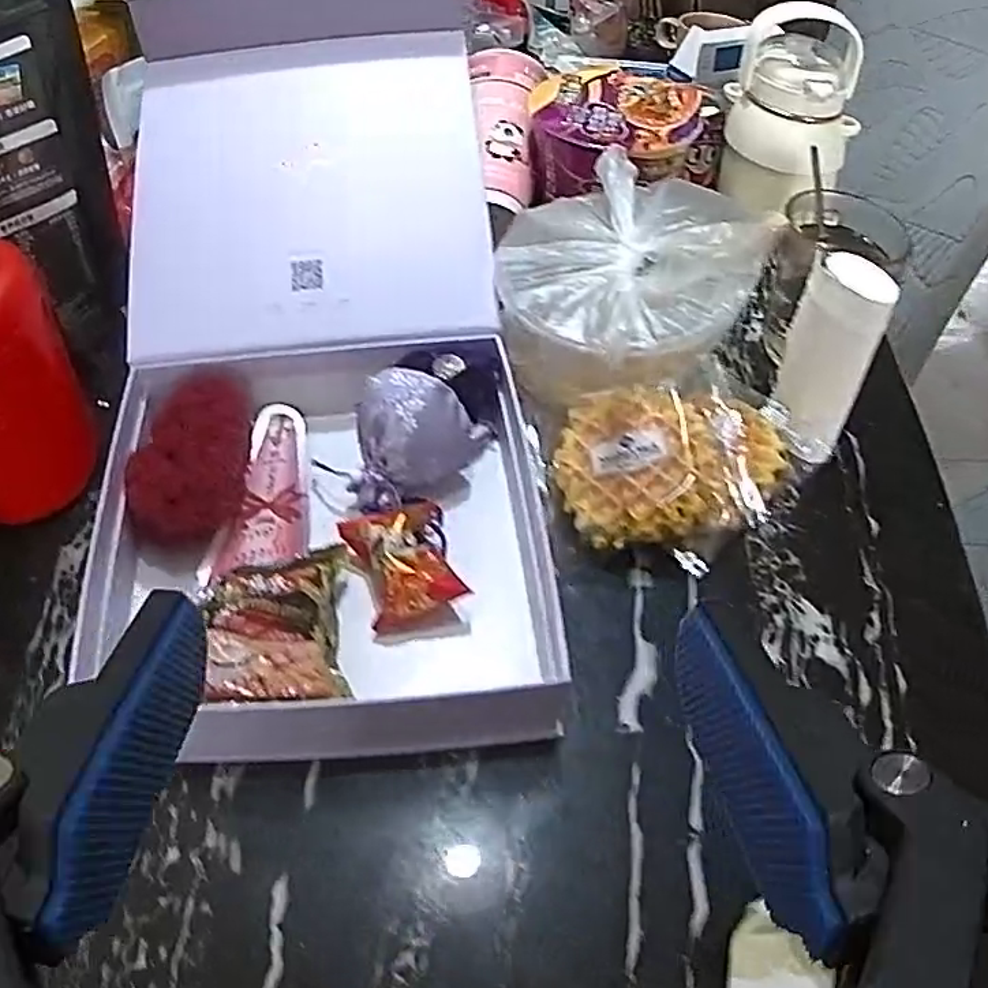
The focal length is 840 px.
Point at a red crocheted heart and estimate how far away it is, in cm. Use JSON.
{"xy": [186, 466], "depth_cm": 42.1}
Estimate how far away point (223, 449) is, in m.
0.436
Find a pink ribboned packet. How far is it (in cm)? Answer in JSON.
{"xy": [270, 506], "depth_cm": 45.4}
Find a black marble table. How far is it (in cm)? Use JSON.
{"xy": [384, 936], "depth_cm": 30.1}
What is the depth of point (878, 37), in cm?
75.9
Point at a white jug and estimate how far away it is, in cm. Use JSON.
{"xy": [793, 104], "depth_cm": 54.7}
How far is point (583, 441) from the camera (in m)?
0.448
